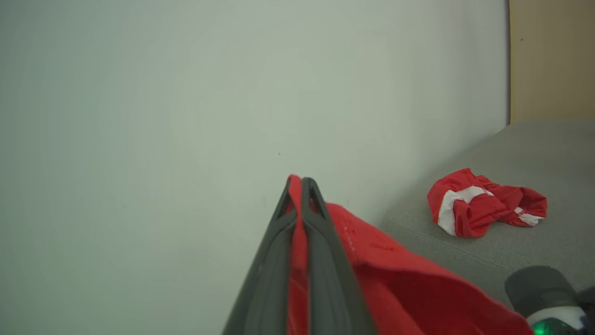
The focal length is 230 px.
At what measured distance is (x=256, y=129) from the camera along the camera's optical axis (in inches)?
22.27

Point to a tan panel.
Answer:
(553, 61)

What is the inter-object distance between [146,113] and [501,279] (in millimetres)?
769

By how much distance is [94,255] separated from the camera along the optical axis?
43.6 centimetres

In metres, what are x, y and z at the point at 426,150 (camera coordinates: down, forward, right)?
(-0.117, 0.930, 0.528)

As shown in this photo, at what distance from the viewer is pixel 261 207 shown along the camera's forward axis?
60.5 cm

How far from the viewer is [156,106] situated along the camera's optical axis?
0.451 m

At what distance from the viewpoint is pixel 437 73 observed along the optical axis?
87.9 cm

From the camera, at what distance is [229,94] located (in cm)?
51.9

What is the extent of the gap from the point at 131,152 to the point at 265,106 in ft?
1.014

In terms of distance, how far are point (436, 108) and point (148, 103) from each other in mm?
997

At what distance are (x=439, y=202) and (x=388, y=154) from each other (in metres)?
0.329

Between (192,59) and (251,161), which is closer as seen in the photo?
(192,59)

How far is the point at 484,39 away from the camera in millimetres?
1021

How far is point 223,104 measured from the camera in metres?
0.515

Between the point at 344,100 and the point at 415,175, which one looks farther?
the point at 415,175

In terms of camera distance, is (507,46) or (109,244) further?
(507,46)

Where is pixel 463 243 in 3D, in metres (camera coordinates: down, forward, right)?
(0.143, 0.487, 0.361)
